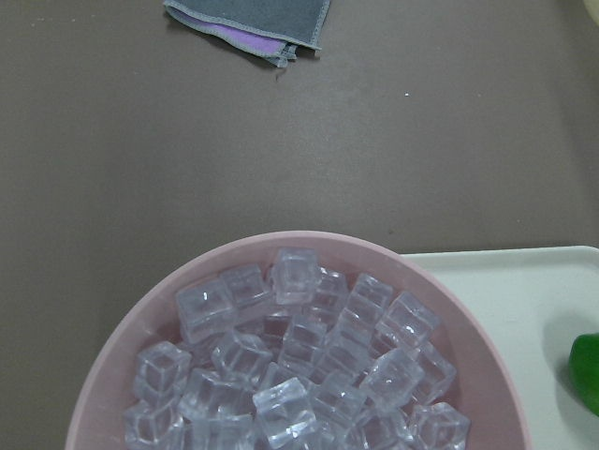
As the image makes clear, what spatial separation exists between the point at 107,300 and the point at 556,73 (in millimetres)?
412

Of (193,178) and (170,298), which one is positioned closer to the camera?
(170,298)

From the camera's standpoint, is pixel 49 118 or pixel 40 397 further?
pixel 49 118

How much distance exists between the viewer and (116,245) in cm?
31.2

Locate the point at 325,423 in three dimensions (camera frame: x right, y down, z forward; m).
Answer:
(0.012, 0.099, 0.214)

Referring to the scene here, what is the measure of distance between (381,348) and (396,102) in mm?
215

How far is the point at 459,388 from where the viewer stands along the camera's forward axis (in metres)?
0.23

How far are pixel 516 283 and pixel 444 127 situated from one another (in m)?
0.14

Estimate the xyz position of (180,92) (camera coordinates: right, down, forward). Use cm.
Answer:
(-9.9, -10.8, 35.5)

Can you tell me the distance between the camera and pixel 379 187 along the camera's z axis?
1.106 ft

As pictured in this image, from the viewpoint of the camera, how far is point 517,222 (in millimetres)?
332

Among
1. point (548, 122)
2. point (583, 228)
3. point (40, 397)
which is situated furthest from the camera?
point (548, 122)

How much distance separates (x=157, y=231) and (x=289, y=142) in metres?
0.12

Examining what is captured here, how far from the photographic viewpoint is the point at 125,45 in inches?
14.46

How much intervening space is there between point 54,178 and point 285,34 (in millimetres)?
219

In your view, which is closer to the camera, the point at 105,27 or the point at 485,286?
the point at 485,286

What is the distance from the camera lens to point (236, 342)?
22.8 centimetres

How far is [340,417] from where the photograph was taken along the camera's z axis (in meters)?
0.22

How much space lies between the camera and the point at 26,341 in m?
0.29

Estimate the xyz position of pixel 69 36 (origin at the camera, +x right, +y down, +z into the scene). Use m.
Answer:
(-0.197, -0.160, 0.367)

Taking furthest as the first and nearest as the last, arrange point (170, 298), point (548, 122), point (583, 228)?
point (548, 122) → point (583, 228) → point (170, 298)

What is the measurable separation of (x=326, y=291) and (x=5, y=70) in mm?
327

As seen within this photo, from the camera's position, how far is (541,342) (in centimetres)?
30.2
